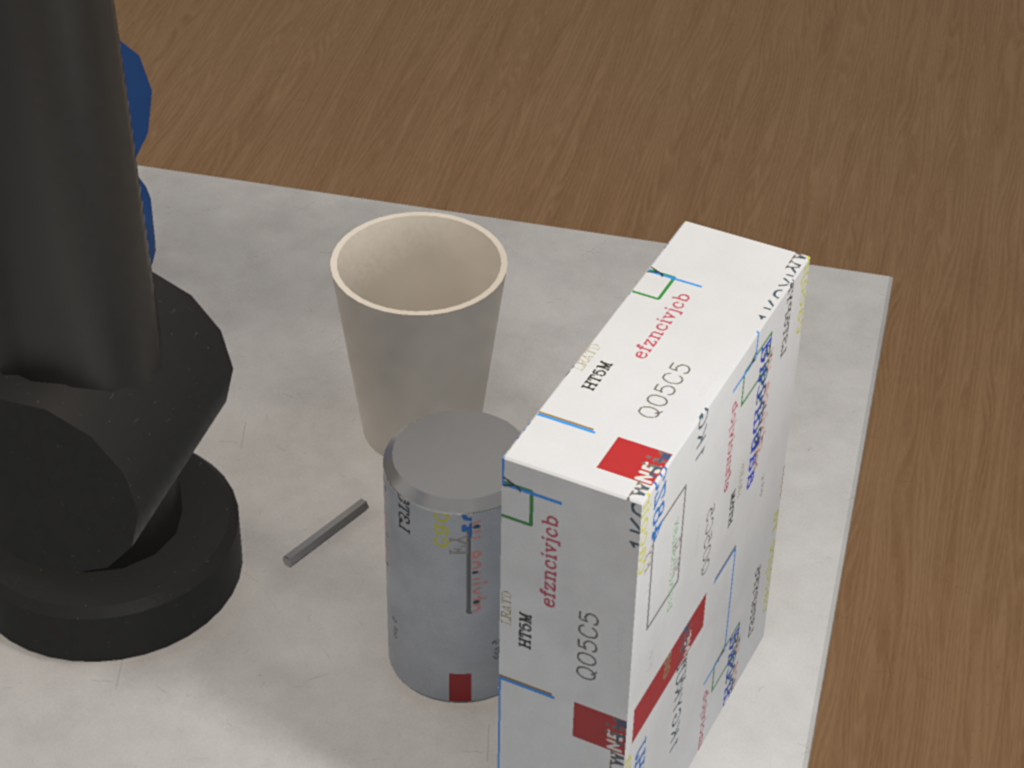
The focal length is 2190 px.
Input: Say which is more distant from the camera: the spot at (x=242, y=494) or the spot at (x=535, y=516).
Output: The spot at (x=242, y=494)
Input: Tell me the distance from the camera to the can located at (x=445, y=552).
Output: 0.915 meters
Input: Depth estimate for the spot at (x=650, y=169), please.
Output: 2.644 meters
